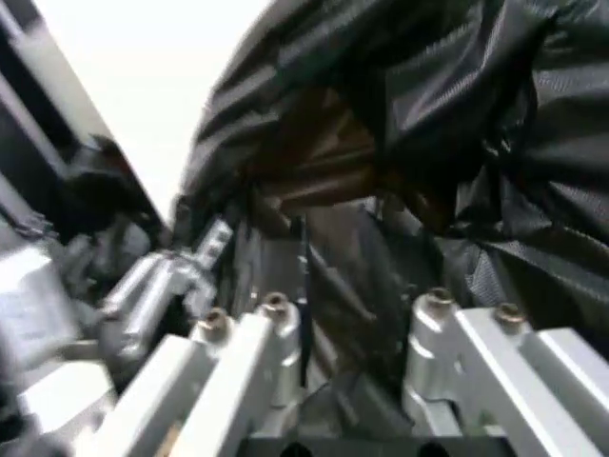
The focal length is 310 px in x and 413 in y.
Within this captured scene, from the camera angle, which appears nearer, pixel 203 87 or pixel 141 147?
pixel 203 87

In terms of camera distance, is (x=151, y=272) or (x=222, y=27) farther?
(x=222, y=27)

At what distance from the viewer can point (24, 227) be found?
90.1 cm

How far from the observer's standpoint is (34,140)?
923mm

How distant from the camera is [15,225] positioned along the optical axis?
0.886 meters

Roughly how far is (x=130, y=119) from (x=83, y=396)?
62.8cm

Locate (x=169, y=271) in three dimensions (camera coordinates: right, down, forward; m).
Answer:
(-0.077, 0.018, 0.181)

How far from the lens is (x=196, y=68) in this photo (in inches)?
21.54

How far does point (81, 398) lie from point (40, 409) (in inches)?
0.62

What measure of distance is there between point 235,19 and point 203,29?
0.210 ft

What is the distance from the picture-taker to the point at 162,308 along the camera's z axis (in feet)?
0.570

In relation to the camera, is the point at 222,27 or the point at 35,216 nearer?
the point at 222,27

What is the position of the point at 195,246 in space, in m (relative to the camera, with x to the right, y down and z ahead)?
(-0.068, 0.007, 0.198)

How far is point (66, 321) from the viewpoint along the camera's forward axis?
0.525ft

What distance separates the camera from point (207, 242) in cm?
20.0

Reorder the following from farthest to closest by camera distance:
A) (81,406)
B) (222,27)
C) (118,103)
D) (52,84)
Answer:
(52,84), (118,103), (222,27), (81,406)

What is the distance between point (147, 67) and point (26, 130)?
24.28 inches

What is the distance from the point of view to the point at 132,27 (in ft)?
1.772

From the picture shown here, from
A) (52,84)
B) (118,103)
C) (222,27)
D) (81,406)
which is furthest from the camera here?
(52,84)

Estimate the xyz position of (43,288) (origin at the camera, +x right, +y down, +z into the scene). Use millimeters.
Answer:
(-128, 22, 152)

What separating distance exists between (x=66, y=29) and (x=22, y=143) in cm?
49.0

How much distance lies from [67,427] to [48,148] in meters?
1.081

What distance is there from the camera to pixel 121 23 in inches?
21.39
